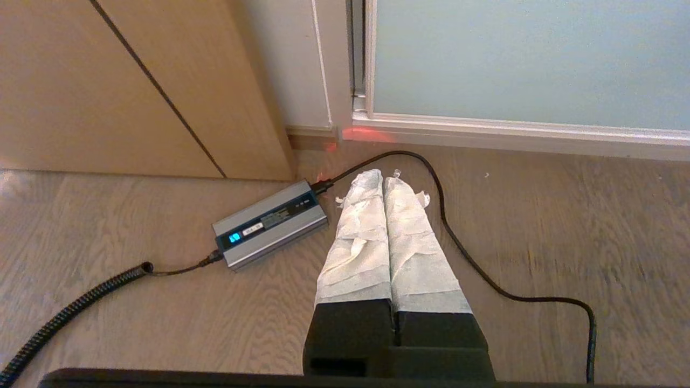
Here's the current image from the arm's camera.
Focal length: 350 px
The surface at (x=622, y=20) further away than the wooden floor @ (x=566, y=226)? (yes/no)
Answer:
no
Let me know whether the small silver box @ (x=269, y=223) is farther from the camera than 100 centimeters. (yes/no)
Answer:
no
